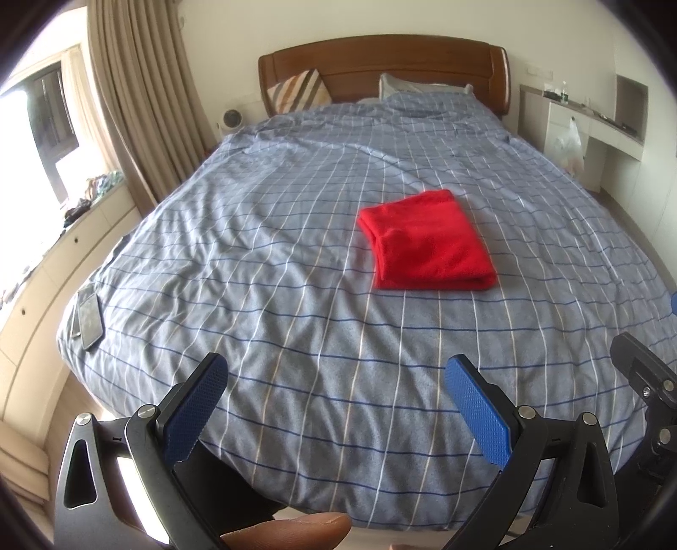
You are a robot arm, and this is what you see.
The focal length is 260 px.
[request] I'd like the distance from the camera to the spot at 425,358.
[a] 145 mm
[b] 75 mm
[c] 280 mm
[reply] [c] 280 mm
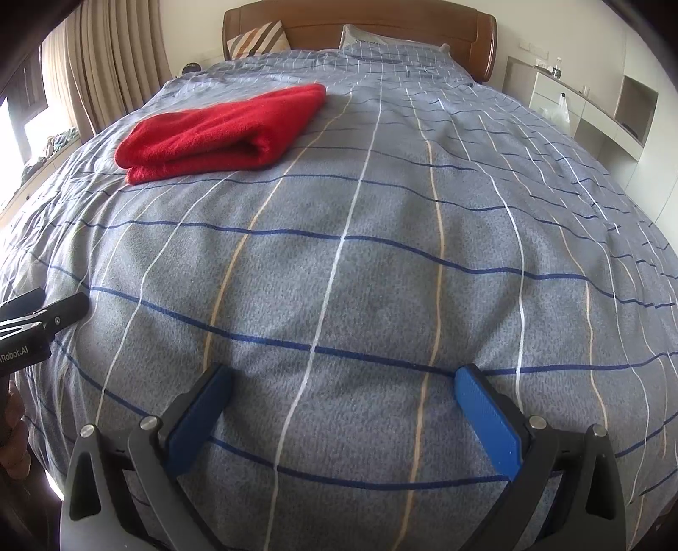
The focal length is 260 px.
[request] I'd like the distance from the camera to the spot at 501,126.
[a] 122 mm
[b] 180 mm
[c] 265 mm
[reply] [c] 265 mm
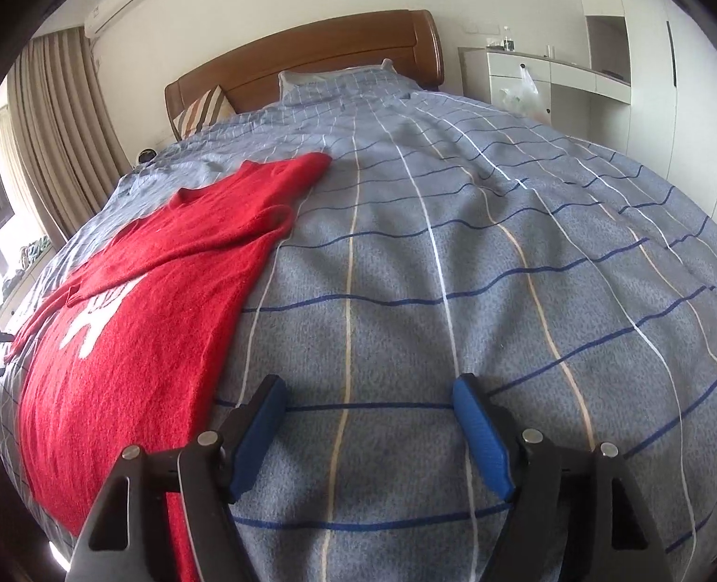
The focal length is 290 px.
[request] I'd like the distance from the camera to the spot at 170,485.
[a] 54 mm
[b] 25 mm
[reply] [a] 54 mm
